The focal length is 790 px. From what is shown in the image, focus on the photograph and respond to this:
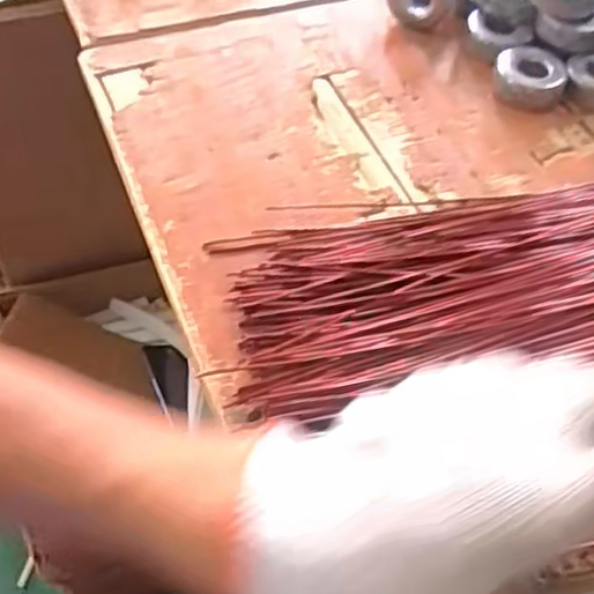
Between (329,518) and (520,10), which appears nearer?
(329,518)

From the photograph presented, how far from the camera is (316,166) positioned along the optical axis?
0.537 metres

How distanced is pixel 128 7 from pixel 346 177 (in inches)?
10.23

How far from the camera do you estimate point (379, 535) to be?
246mm

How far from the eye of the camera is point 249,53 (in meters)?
0.609

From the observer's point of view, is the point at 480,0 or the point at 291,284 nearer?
the point at 291,284

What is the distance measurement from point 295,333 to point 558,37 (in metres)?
0.325

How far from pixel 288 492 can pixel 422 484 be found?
4.7 centimetres

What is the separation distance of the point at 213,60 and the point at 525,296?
0.303 m

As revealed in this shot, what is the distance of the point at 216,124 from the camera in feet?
1.832

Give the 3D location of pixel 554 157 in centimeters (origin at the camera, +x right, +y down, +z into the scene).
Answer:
(18.1, -9.8, 54.8)

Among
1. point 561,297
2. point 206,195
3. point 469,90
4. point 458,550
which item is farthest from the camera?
point 469,90

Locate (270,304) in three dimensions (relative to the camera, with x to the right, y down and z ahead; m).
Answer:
(-0.015, 0.004, 0.452)

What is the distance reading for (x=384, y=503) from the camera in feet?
0.828

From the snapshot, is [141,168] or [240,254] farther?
[141,168]

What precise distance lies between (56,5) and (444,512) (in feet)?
2.159

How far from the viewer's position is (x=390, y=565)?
245 mm

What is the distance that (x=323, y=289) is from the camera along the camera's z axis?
45.6 centimetres

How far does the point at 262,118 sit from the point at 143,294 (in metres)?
0.539

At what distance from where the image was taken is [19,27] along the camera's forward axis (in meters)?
0.746

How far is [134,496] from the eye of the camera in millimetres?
273

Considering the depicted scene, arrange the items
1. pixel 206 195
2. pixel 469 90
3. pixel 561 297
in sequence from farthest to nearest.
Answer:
pixel 469 90 → pixel 206 195 → pixel 561 297

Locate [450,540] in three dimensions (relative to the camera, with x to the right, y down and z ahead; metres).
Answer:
(0.047, 0.075, 0.241)
